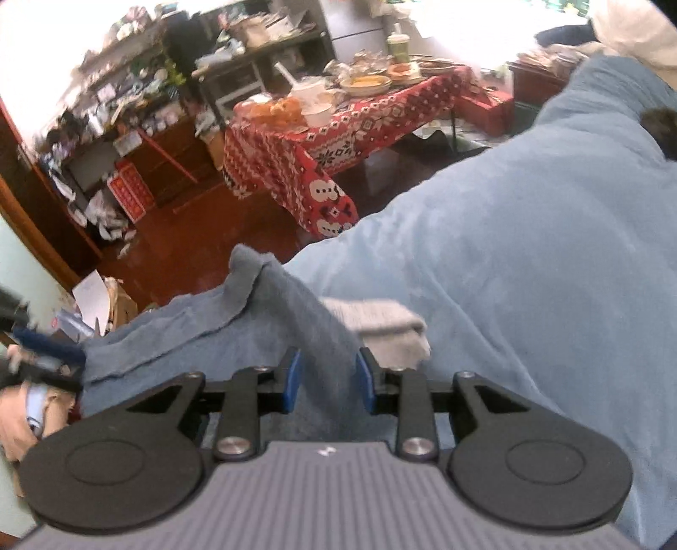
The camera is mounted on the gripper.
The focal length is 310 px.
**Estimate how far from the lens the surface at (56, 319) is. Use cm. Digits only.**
81.2

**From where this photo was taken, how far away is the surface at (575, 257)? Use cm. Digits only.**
29.5

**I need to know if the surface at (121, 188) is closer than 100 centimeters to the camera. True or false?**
false

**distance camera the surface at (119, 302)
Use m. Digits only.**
1.118

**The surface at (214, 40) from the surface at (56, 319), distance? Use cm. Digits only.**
199.4

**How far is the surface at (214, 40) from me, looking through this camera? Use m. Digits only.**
1.637

